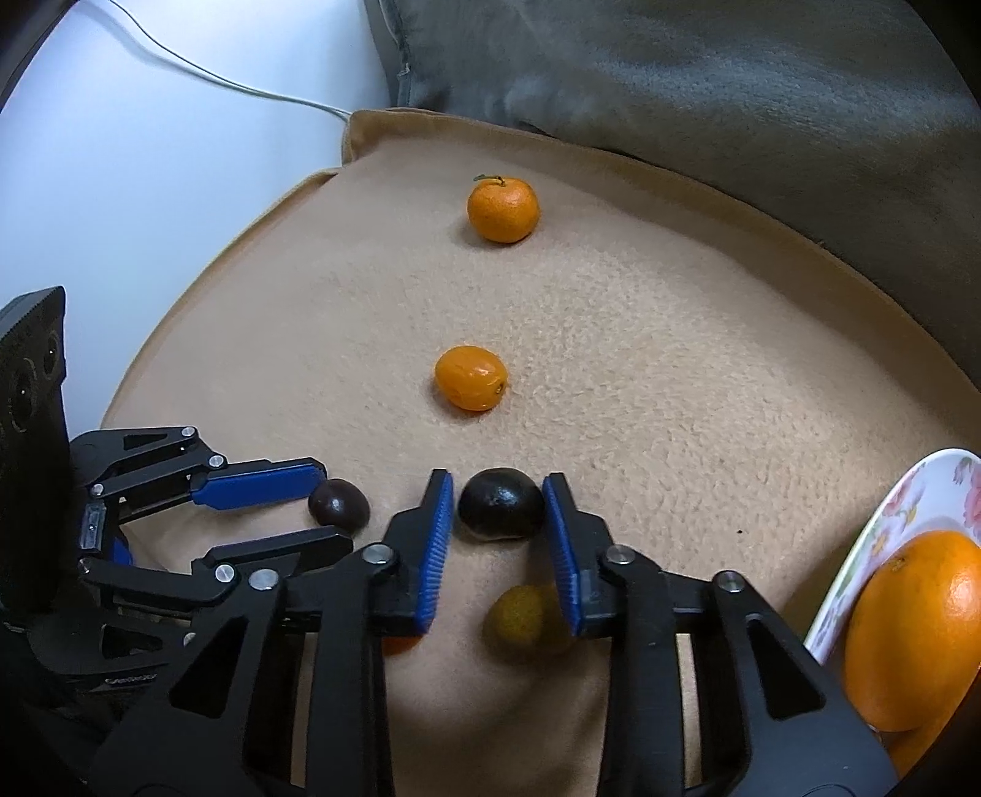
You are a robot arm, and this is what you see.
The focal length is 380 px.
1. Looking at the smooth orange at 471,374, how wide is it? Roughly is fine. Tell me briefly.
Something like 0.03 metres.
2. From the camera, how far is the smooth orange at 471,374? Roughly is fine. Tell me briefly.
Roughly 0.14 metres from the viewpoint.
